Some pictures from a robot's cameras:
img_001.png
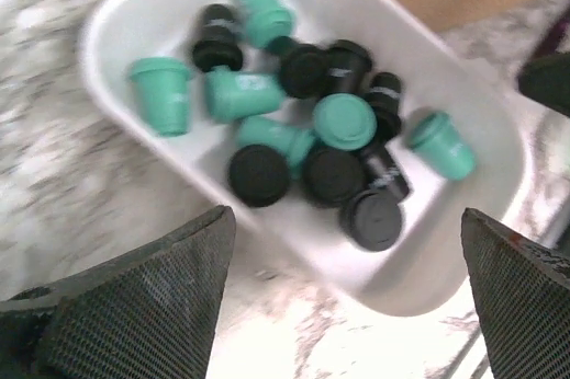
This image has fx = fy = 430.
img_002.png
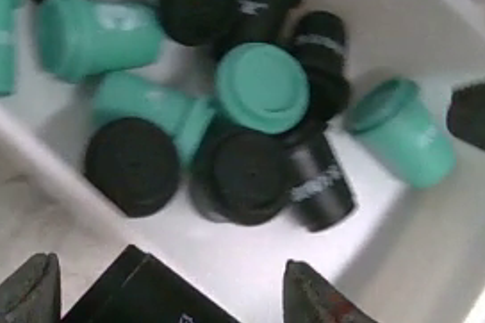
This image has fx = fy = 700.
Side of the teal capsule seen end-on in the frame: right.
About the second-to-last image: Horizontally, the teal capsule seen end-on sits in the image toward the right.
